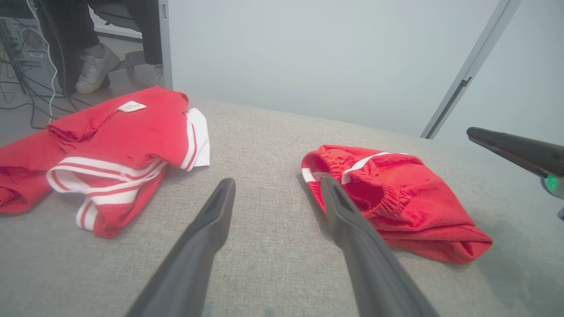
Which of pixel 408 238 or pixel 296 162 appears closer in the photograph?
pixel 408 238

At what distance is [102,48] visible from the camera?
111.2cm

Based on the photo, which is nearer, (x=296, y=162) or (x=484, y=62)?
(x=296, y=162)

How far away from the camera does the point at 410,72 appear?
0.714 metres

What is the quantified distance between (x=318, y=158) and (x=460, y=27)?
2.457 feet

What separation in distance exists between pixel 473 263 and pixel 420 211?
0.103m

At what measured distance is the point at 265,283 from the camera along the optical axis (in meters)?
0.177

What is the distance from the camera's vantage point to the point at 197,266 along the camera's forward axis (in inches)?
2.53

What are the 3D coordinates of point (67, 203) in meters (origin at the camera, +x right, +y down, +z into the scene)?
(-0.200, 0.047, 0.196)

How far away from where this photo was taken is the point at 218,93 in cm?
76.0

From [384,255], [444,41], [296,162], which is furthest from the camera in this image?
[444,41]

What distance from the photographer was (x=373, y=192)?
218mm

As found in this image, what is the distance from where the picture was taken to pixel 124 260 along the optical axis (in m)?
0.170

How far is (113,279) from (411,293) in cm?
19.9

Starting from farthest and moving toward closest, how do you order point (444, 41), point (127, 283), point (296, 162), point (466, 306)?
1. point (444, 41)
2. point (296, 162)
3. point (466, 306)
4. point (127, 283)

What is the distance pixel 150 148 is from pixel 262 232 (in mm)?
136

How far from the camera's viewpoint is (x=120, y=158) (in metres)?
0.203

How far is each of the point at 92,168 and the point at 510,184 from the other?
2.143ft

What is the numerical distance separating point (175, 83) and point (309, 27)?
18.97 inches

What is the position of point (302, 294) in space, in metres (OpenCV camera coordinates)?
(0.018, 0.116, 0.176)

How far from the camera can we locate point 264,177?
26.7 cm

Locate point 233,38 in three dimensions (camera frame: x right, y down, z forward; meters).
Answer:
(-0.144, -0.349, 0.655)

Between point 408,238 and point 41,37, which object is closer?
point 408,238
